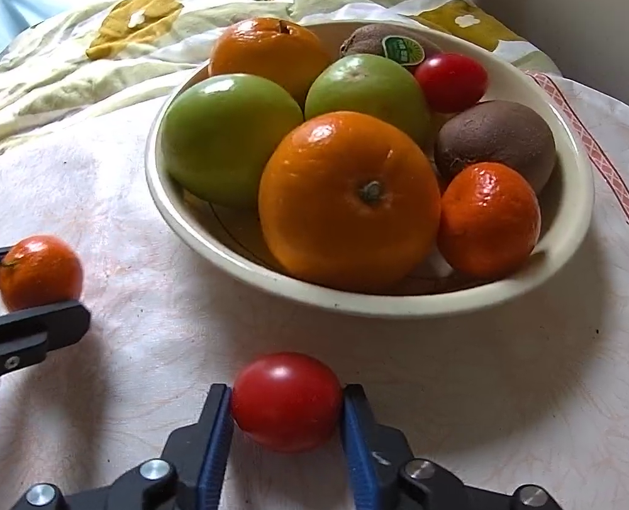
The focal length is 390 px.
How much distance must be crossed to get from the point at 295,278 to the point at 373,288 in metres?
0.024

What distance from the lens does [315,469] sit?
0.110 metres

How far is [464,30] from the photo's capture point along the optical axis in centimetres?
61.0

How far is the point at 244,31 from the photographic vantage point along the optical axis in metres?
0.160

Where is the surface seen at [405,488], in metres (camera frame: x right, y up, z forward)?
(0.020, -0.049, 0.070)

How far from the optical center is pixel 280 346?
0.135 meters

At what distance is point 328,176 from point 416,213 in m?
0.027

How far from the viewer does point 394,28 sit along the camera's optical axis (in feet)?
0.575

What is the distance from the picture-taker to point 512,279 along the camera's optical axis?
0.352 ft

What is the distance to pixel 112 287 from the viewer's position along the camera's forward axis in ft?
0.497

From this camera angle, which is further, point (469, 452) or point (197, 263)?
point (197, 263)

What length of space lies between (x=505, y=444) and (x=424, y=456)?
0.031m

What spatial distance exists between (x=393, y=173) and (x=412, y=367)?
6.7 centimetres

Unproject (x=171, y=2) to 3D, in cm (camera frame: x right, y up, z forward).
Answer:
(-28.9, 55.6, 66.0)

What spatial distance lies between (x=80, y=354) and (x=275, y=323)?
84mm

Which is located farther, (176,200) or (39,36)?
(39,36)

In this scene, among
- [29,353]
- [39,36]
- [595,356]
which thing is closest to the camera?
[29,353]

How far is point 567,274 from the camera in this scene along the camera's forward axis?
14.7 cm

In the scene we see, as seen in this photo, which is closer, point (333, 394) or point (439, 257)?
point (333, 394)

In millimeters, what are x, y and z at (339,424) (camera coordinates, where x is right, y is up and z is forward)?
(9, -53, 114)

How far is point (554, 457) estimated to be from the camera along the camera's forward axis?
4.15 inches

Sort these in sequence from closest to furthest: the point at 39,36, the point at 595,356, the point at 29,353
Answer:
the point at 29,353
the point at 595,356
the point at 39,36

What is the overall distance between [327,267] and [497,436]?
84 mm
